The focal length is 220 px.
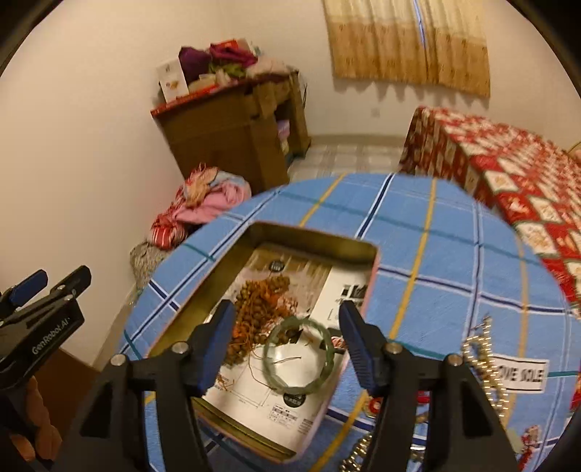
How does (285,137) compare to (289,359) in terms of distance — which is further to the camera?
(285,137)

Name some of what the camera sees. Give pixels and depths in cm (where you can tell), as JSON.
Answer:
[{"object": "green bangle", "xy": [299, 354]}, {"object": "gold chain", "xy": [485, 367]}, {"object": "tin box", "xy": [312, 238], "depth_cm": 23.4}]

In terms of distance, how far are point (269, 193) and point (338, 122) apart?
6.326 feet

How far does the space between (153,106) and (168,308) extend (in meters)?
1.292

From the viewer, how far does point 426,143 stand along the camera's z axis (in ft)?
2.702

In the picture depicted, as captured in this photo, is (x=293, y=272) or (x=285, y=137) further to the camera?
(x=285, y=137)

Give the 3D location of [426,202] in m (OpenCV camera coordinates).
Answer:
(0.210, -0.067, 0.274)

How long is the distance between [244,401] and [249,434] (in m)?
0.032

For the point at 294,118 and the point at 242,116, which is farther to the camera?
the point at 294,118

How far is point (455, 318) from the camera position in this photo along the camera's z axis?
0.160 metres

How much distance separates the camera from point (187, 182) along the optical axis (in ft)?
3.431

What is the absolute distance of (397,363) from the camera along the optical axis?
0.062 meters

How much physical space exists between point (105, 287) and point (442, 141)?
1596mm

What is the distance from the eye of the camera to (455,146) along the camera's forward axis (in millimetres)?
495

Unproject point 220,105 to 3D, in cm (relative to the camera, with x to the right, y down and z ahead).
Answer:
(-30.8, -69.4, 88.9)

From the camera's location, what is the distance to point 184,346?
0.232 feet

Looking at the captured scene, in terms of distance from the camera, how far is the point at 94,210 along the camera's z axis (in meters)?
0.740

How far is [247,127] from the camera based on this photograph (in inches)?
37.73
